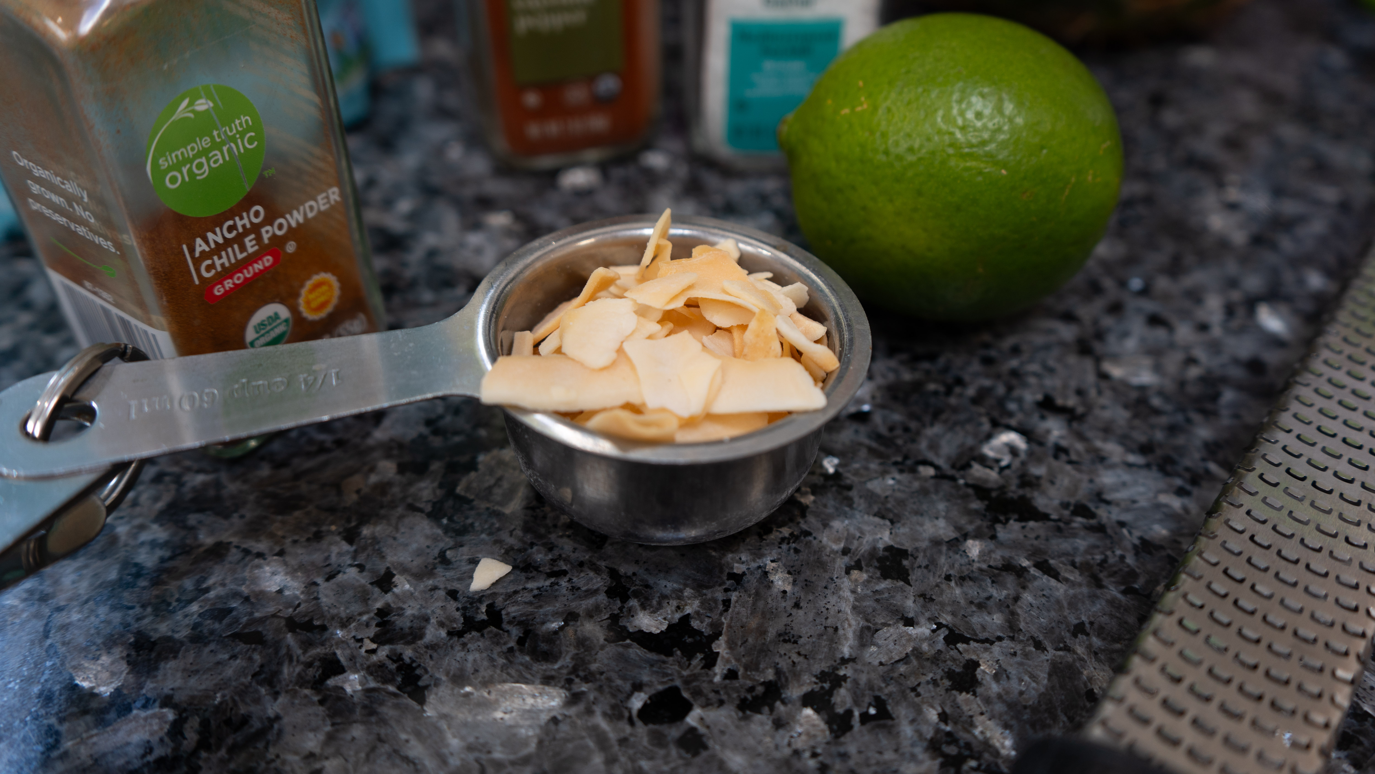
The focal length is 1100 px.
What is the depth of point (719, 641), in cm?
17.0
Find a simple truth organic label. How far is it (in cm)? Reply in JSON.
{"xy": [205, 150], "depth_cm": 17.0}
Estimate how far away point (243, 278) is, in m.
0.184
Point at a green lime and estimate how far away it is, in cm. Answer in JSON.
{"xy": [954, 165], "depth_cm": 19.3}
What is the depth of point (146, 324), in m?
0.179
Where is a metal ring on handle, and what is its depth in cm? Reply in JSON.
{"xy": [73, 382], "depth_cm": 15.9}
